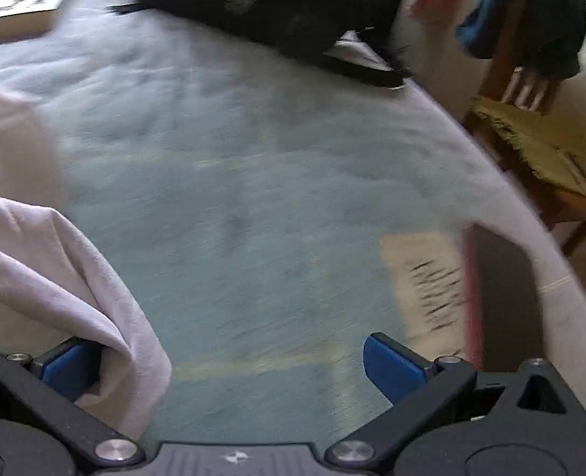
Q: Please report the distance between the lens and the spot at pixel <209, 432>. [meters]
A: 0.160 meters.
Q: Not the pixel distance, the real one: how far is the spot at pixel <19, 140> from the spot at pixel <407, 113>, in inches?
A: My estimate is 16.0 inches.
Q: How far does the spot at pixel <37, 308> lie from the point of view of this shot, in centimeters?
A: 9.7 centimeters, roughly.
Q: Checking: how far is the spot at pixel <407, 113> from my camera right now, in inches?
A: Around 17.7 inches.
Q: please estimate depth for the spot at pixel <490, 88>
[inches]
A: The camera is 37.2 inches from the spot at pixel <490, 88>.
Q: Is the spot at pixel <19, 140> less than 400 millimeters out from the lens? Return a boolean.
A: True
